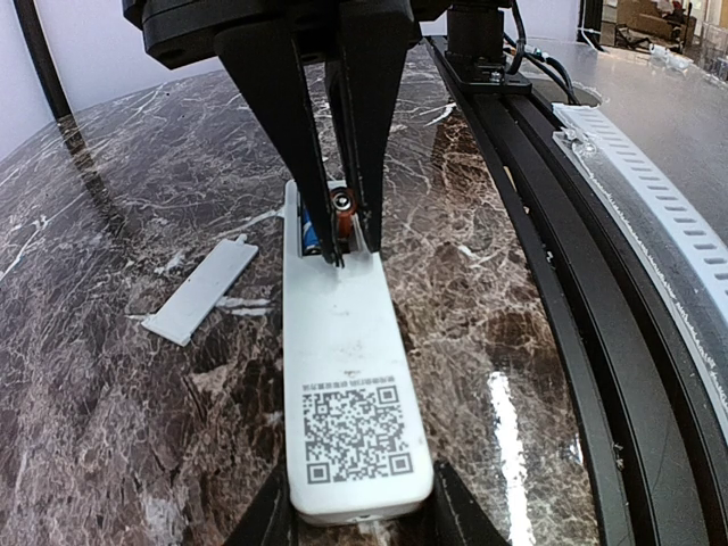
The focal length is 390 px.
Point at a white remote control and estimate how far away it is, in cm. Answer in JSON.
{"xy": [357, 454], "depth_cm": 8.8}
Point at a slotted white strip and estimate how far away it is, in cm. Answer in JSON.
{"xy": [676, 213], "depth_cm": 16.7}
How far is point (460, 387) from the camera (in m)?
0.121
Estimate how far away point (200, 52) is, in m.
0.094
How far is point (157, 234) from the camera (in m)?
0.205
